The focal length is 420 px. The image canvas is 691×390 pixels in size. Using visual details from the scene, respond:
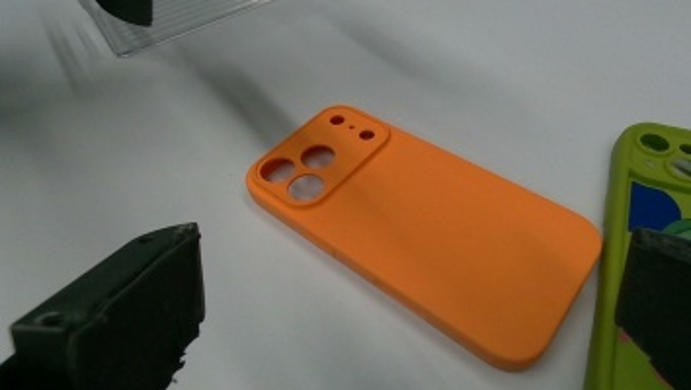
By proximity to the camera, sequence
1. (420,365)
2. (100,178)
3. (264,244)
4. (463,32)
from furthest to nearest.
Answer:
(463,32) → (100,178) → (264,244) → (420,365)

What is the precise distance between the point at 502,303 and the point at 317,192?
9.5 centimetres

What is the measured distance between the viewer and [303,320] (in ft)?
0.56

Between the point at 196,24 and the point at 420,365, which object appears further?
the point at 196,24

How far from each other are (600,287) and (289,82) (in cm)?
21.0

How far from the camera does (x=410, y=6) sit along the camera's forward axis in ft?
1.06

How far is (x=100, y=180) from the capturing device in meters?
0.24

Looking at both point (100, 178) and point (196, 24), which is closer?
point (100, 178)

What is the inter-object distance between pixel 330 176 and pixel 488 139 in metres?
0.09

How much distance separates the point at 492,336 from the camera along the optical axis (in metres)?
0.14

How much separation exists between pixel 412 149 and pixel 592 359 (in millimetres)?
116

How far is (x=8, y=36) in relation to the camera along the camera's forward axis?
378mm

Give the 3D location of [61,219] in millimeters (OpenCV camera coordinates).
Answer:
(-148, 13, 227)

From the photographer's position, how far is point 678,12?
10.74 inches

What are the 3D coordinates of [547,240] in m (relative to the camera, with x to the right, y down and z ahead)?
(0.081, 0.018, 0.164)

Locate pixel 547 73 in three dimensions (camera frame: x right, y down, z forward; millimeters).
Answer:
(122, -73, 249)

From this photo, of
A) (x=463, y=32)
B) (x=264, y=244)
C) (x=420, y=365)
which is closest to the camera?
(x=420, y=365)

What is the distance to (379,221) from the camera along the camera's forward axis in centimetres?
18.2

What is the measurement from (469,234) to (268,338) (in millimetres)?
91

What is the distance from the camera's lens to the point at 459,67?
265 millimetres

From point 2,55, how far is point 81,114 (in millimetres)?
134

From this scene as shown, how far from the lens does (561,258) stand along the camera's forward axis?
0.519 feet

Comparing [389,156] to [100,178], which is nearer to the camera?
[389,156]
